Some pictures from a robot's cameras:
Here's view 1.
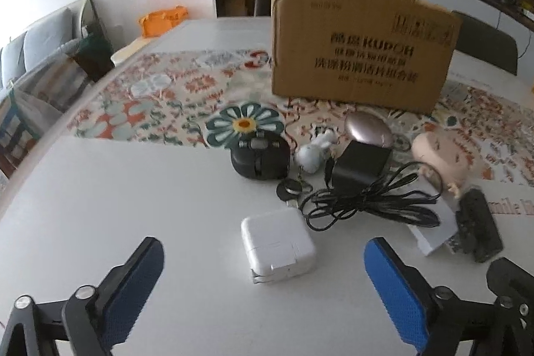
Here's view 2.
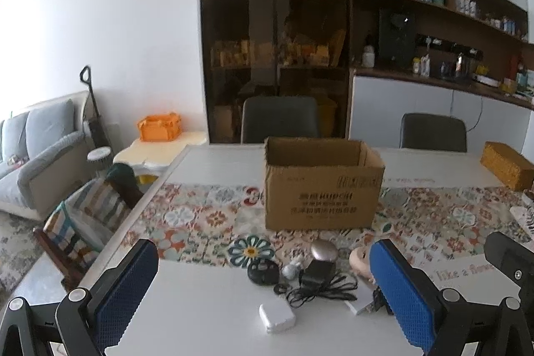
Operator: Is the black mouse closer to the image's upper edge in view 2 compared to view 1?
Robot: no
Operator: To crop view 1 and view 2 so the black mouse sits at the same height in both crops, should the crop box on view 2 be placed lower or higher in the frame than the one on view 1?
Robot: lower
